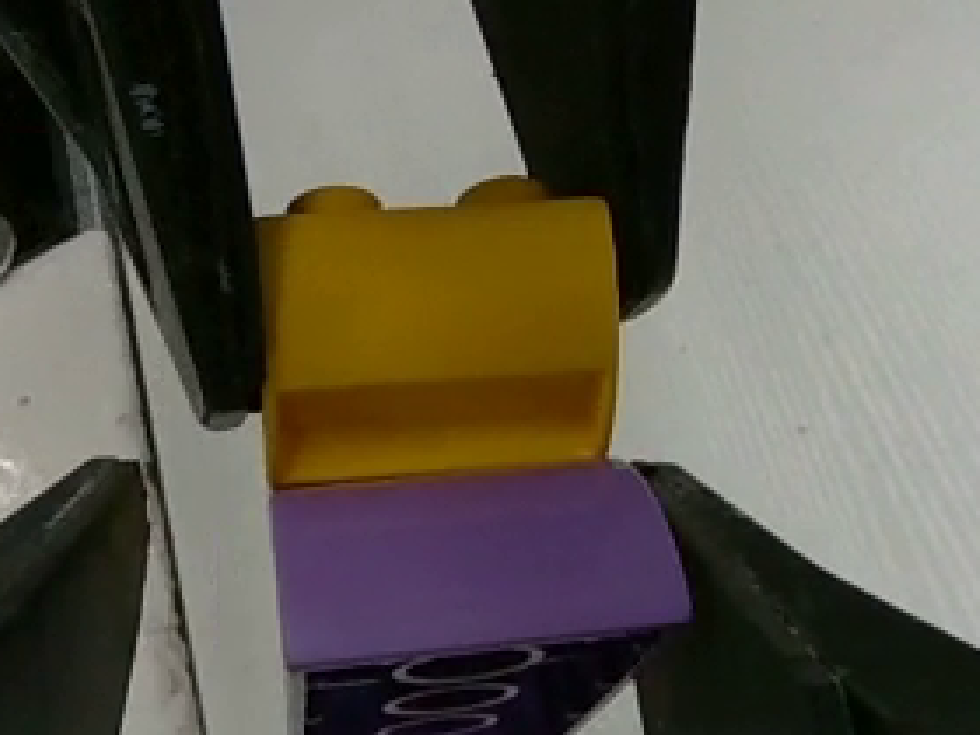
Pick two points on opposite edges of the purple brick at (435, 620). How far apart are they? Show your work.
Actual size ≈ 3.2 cm
Opposite edges: (286, 635), (687, 595)
Size in the image = √((687 − 286)² + (635 − 595)²) = 403 px
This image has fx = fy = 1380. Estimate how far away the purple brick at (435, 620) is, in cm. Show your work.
Depth = focal length × actual size ÷ size in the image = 1380 × 3.2 ÷ 403 = 11.0 cm
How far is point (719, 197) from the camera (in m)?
0.388
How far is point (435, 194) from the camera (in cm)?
43.4
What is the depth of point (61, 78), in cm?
13.4
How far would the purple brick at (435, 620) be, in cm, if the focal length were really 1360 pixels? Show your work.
Depth = focal length × actual size ÷ size in the image = 1360 × 3.2 ÷ 403 = 10.8 cm
